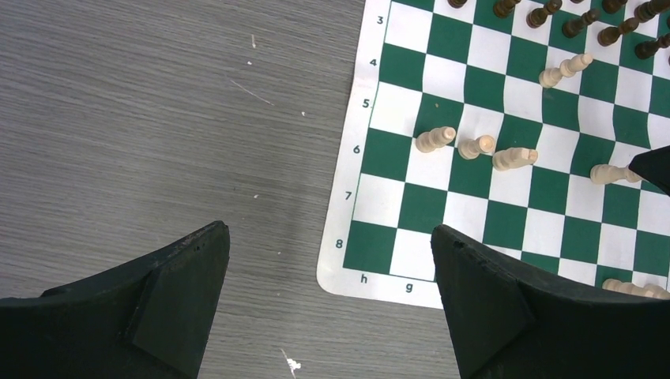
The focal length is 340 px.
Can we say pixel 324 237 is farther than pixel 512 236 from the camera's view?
No

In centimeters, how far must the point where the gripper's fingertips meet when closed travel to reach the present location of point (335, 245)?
11.2

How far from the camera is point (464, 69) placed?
28.6 cm

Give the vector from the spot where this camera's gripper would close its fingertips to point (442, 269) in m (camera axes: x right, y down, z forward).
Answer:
(0.045, 0.013, -0.016)

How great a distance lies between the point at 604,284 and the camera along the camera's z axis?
0.29 m

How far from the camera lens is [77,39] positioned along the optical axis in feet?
0.79

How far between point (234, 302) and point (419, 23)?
0.869ft

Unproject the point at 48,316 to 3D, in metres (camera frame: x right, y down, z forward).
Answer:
(-0.047, 0.020, 0.056)

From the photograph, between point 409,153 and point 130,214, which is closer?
point 130,214

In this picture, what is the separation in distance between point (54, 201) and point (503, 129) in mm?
345

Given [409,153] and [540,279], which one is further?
[409,153]

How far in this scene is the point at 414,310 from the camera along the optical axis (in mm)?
267

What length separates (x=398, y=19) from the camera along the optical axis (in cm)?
28.0

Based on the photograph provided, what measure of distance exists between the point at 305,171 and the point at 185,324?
16.6cm

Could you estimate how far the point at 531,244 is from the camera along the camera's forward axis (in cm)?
28.5

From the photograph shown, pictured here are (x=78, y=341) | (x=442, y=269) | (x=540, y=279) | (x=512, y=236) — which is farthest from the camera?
(x=512, y=236)

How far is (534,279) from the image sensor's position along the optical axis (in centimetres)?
8.5

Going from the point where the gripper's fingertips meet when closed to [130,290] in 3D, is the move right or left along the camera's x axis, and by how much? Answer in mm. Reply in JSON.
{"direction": "left", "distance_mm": 45}

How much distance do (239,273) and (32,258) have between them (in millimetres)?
136

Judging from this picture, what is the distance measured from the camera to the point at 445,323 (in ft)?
0.89

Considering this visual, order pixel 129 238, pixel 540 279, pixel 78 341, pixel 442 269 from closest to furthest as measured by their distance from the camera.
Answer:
pixel 78 341 → pixel 540 279 → pixel 442 269 → pixel 129 238

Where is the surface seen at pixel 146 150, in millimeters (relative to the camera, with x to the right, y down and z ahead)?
(-135, -30, 243)

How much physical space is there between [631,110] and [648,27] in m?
0.08

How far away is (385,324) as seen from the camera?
0.26 m

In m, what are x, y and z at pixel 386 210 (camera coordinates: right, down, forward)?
(0.041, 0.015, 0.267)

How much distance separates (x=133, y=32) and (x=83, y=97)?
0.193 feet

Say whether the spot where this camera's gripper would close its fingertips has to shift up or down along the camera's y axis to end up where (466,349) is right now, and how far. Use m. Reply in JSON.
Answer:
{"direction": "down", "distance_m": 0.034}
